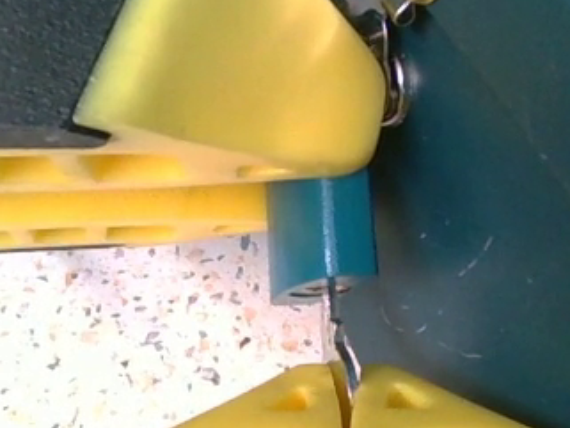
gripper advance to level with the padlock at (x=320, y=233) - 0.5 cm
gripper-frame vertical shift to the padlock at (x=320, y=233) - up: 2.4 cm
